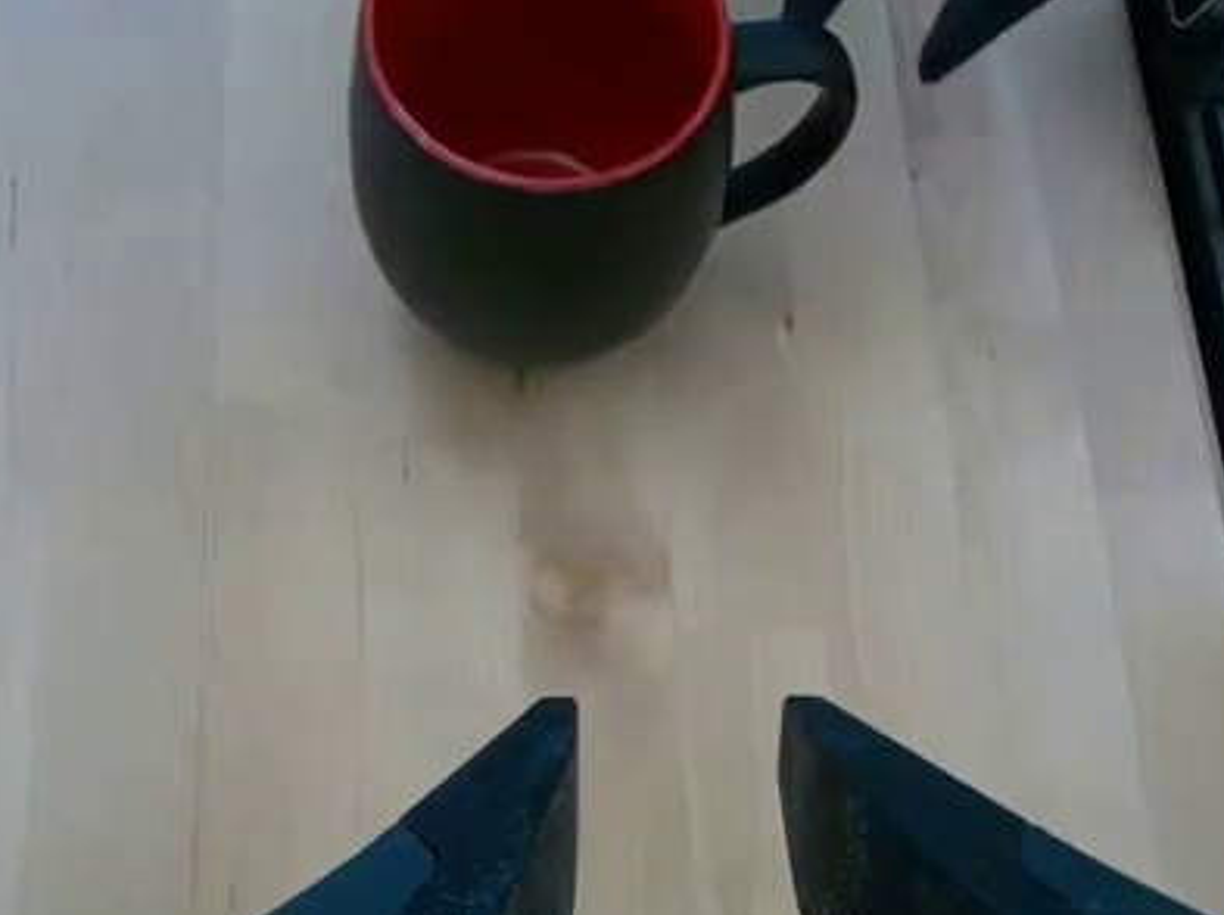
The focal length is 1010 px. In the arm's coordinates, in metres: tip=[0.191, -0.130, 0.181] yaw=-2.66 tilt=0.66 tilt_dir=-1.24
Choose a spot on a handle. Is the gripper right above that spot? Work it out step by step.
Handle: at (783, 48)
Going straight down, the gripper lands at: (548, 819)
Error right in the picture: about 0.050 m
Error up in the picture: about 0.182 m
Picture right, in the arm's axes = (cos(yaw), sin(yaw)) = (cos(-2.66), sin(-2.66)) = (-0.886, -0.463)
Picture up, in the arm's axes = (-sin(yaw), cos(yaw)) = (0.463, -0.886)
Move = error right * picture right + error up * picture up = 0.050 * (-0.886, -0.463) + 0.182 * (0.463, -0.886) = (0.040, -0.184) m
Target = tip + move = (0.191, -0.130) + (0.040, -0.184) = (0.231, -0.314) m
Distance to move = sqrt(0.040^2 + (-0.184)^2) = 0.188 m
Lined up (within 0.02 m)? 0.188 >= 0.02, so no
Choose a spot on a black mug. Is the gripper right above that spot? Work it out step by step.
Black mug: at (549, 188)
Going straight down, the gripper lands at: (548, 819)
Error right in the picture: about -0.008 m
Error up in the picture: about 0.129 m
Picture right, in the arm's axes = (cos(yaw), sin(yaw)) = (cos(-2.66), sin(-2.66)) = (-0.886, -0.463)
Picture up, in the arm's axes = (-sin(yaw), cos(yaw)) = (0.463, -0.886)
Move = error right * picture right + error up * picture up = -0.008 * (-0.886, -0.463) + 0.129 * (0.463, -0.886) = (0.067, -0.111) m
Target = tip + move = (0.191, -0.130) + (0.067, -0.111) = (0.258, -0.241) m
Distance to move = sqrt(0.067^2 + (-0.111)^2) = 0.130 m
Lined up (within 0.02 m)? 0.130 >= 0.02, so no
